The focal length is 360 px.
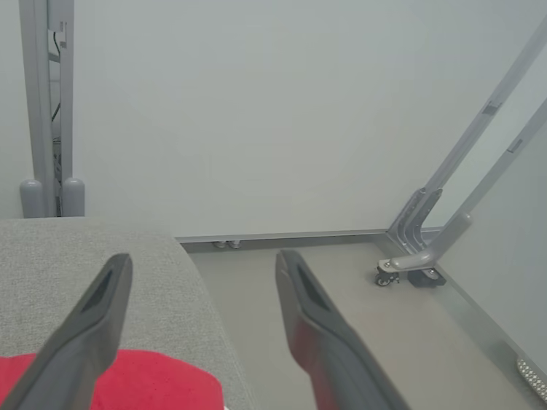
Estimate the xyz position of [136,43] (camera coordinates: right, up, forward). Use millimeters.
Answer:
(-204, 245, 510)

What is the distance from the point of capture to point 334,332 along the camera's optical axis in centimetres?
7.7

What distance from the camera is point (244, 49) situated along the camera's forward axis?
0.600m

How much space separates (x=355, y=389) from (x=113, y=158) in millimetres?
636

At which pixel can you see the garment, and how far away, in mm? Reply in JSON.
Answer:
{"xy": [141, 405], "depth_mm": 218}

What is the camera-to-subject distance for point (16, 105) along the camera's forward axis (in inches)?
18.85

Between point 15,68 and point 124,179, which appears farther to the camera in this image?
point 124,179

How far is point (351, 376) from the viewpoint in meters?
0.069

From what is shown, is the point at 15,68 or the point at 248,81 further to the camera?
the point at 248,81

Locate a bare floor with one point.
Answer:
(388, 347)

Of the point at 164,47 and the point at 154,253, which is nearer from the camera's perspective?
the point at 154,253

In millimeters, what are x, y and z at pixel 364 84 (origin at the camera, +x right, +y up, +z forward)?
(175, 238, 753)

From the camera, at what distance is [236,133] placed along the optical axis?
2.281 feet

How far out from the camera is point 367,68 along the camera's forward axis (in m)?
0.736

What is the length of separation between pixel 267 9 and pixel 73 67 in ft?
1.035

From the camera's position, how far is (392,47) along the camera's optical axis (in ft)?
2.382

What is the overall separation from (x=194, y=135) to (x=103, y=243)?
35.6 centimetres

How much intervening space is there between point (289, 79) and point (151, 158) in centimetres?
29.6

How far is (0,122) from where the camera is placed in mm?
483
